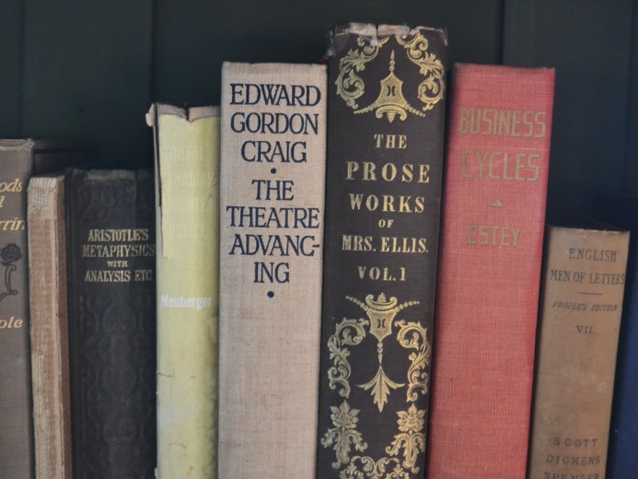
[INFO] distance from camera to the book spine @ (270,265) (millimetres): 474
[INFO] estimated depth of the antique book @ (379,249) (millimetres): 471
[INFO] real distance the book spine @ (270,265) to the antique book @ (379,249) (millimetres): 50
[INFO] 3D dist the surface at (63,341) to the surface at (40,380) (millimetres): 21
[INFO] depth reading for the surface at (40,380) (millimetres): 485
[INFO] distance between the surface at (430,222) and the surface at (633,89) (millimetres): 174
